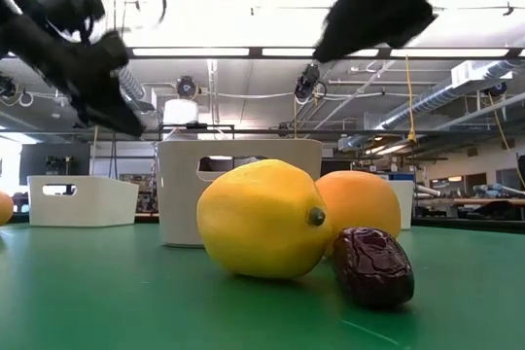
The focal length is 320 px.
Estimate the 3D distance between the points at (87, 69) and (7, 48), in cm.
15.2
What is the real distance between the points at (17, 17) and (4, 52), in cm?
5.6
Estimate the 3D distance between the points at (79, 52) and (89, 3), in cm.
12.6
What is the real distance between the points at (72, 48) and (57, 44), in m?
0.018
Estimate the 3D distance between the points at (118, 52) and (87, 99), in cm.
9.2
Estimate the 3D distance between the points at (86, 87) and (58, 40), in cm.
7.3
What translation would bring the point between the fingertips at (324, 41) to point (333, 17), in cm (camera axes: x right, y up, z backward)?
-0.3, 0.2, 2.1
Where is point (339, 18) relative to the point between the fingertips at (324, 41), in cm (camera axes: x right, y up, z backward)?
0.0, 0.1, 2.2
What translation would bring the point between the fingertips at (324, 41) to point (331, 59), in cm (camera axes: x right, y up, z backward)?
1.0, -0.3, -2.0
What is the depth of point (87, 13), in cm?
43.2
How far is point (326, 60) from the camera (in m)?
0.183
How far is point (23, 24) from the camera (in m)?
0.394
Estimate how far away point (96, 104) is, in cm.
39.8
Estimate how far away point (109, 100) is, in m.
0.412
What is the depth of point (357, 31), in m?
0.183
